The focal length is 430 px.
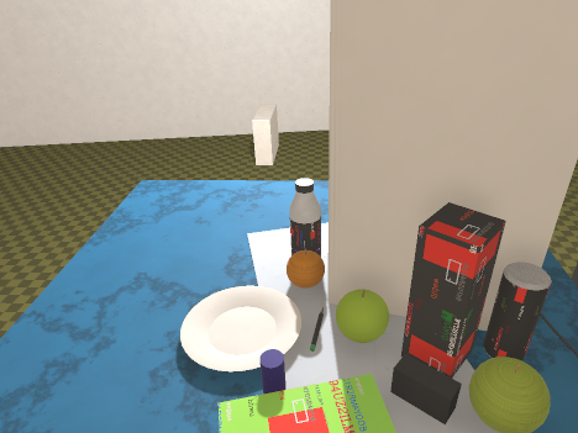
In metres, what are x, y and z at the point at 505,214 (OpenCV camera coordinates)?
(0.263, -0.003, 0.507)

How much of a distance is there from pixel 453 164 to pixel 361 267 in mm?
198

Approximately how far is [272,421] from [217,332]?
7.49 inches

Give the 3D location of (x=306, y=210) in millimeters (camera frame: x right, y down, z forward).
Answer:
(30, -9, 692)

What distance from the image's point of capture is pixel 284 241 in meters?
0.83

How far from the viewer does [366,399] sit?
472 mm

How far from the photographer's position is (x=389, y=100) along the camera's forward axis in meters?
0.49

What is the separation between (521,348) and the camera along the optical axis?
20.75 inches

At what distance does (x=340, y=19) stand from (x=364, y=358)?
0.42m

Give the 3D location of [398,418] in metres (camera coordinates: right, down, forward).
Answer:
(0.128, 0.236, 0.486)

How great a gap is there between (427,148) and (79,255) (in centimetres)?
65.3

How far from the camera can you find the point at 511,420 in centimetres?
42.5

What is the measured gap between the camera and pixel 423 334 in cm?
52.2

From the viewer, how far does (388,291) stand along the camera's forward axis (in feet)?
2.03

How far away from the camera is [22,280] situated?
2.03m

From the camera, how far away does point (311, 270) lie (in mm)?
668

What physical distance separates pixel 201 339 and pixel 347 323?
20.5 centimetres
